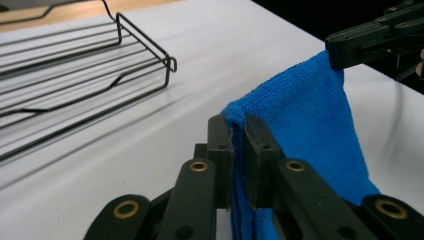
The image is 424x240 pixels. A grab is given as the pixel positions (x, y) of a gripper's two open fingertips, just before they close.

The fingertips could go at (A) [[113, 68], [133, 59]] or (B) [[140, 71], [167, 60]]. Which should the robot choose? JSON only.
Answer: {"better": "B", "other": "misses"}

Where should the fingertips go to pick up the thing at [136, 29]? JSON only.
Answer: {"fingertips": [[134, 58], [152, 51]]}

